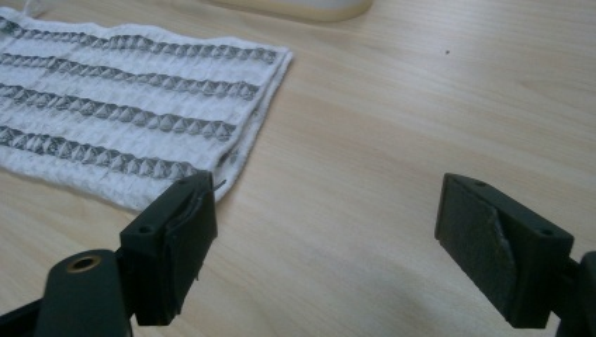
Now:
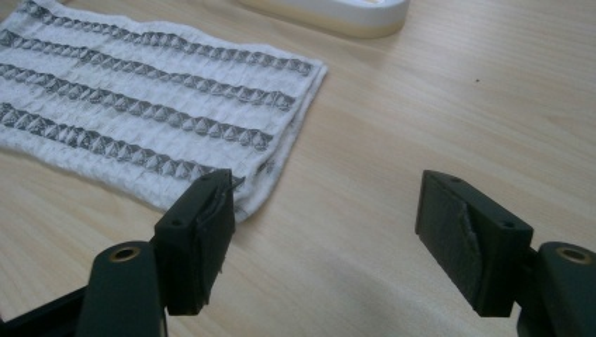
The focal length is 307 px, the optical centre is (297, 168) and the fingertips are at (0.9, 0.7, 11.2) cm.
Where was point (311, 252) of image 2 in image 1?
[288, 244]
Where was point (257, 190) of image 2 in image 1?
[220, 181]
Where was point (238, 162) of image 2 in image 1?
[200, 154]
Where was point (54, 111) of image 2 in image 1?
[22, 121]
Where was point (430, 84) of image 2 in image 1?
[399, 61]
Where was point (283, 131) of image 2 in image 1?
[246, 120]
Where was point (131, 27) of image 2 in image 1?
[99, 33]
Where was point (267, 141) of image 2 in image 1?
[231, 131]
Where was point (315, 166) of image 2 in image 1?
[280, 152]
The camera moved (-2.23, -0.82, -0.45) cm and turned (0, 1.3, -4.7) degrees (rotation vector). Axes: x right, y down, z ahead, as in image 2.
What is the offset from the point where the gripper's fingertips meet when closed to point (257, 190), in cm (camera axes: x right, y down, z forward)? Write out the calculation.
Same point in image 1: (220, 181)
Lens distortion: small
Without the rotation = (220, 181) rotated by (0, -1.3, 4.7) degrees = (212, 174)
Disparity in x = 212 - 257 = -45 px
Pixels from centre = 212 - 297 = -85 px
Depth = (focal length * move right - pixels from centre * move ahead) / disparity = (307 * (-2.23) - (-85) * (-0.45)) / (-45) = (-684.61 - 38.25) / (-45) = -722.86 / (-45) = 16.1 cm
Right of the camera = (x - centre x) * depth / focal length = (257 - 297) * 16.1 / 307 = -2.1 cm
Down from the camera = (y - centre y) * depth / focal length = (190 - 168) * 16.1 / 307 = 1.2 cm
From the fingertips = (right, down, depth) - fingertips = (-2.1, 1.2, 16.1) - (0.9, 0.7, 11.2) = (-3.0, 0.5, 4.9) cm
Between the fingers? no
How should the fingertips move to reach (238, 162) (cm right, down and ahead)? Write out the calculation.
Same point in image 1: (200, 154)
Lens distortion: small
Without the rotation = (200, 154) rotated by (0, -1.3, 4.7) degrees = (194, 146)
Disparity in x = 194 - 238 = -44 px
Pixels from centre = 194 - 297 = -103 px
Depth = (focal length * move right - pixels from centre * move ahead) / disparity = (307 * (-2.23) - (-103) * (-0.45)) / (-44) = (-684.61 - 46.35) / (-44) = -730.96 / (-44) = 16.6 cm
Right of the camera = (x - centre x) * depth / focal length = (238 - 297) * 16.6 / 307 = -3.2 cm
Down from the camera = (y - centre y) * depth / focal length = (162 - 168) * 16.6 / 307 = -0.3 cm
From the fingertips = (right, down, depth) - fingertips = (-3.2, -0.3, 16.6) - (0.9, 0.7, 11.2) = (-4.1, -1.0, 5.4) cm
Between the fingers? no
